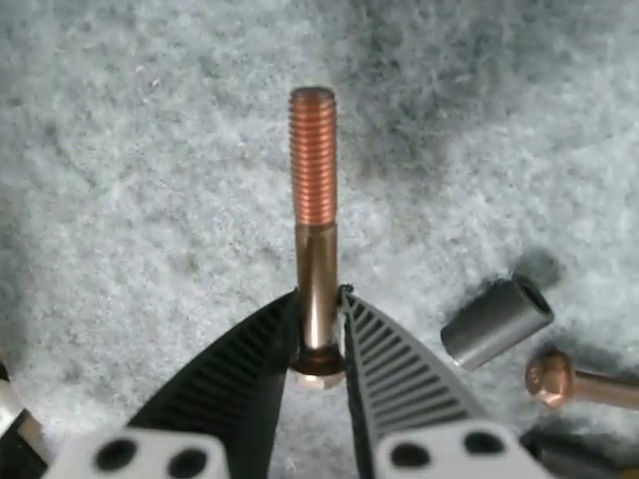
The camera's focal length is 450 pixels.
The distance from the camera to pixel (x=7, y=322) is 20.6 cm.
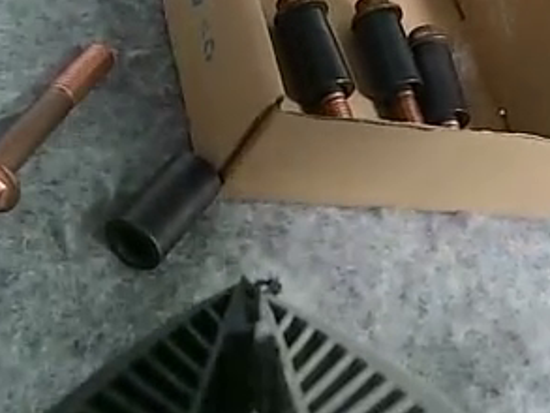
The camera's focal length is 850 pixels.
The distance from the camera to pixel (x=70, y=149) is 25.1 cm.
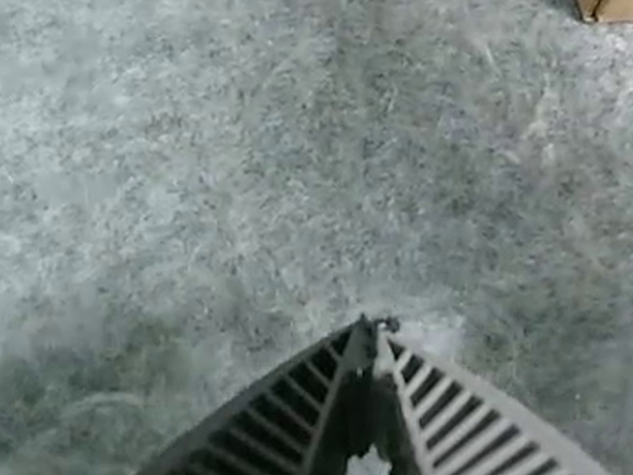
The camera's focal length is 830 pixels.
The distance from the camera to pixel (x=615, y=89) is 21.0 cm.
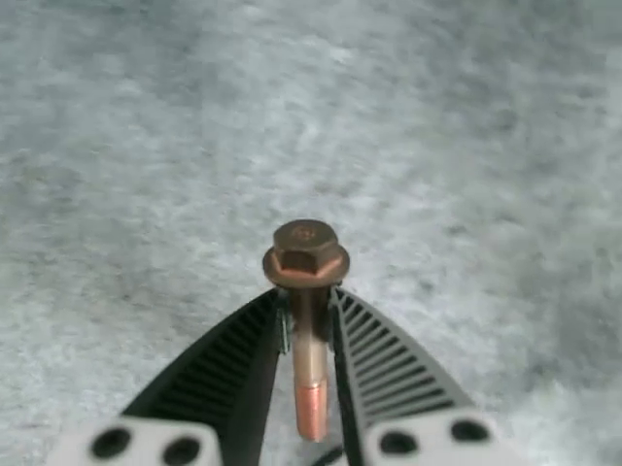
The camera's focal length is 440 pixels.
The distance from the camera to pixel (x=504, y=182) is 19.6 cm.
